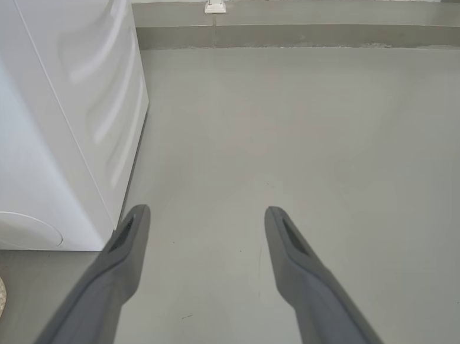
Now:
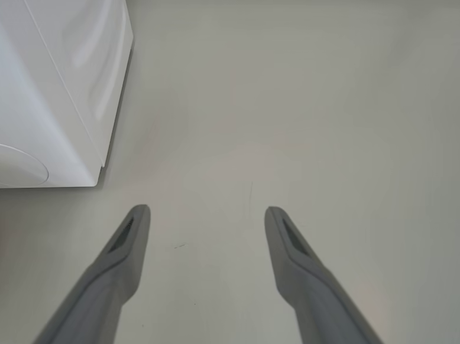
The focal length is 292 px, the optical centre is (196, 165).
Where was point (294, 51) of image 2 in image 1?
[300, 117]
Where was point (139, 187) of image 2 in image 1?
[149, 253]
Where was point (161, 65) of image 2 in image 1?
[173, 128]
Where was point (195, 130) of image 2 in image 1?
[205, 194]
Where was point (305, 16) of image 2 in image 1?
[310, 83]
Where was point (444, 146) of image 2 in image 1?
[452, 216]
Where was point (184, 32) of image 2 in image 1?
[195, 97]
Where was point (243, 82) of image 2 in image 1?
[251, 147]
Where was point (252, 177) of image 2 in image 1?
[260, 246]
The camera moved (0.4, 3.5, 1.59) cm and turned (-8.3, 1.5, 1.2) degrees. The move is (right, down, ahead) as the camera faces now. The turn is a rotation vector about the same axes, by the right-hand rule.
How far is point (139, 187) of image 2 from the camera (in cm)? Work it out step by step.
Match in image 1: (149, 253)
Lens distortion: small
With the camera's turn undone = (149, 253) rotated by (8.3, -1.5, -1.2) degrees = (144, 210)
Shift in y = 210 - 187 = 23 px
Pixels from centre = 210 - 165 = 45 px
Depth = (focal length × move down - pixels from centre × move ahead) / shift = (292 × 3.5 - 45 × 1.59) / 23 = (1022 - 71.55) / 23 = 950.45 / 23 = 41.3 cm
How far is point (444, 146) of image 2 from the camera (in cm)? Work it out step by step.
Match in image 1: (452, 216)
Lens distortion: too large to triangulate
Depth ≈ 41.6 cm
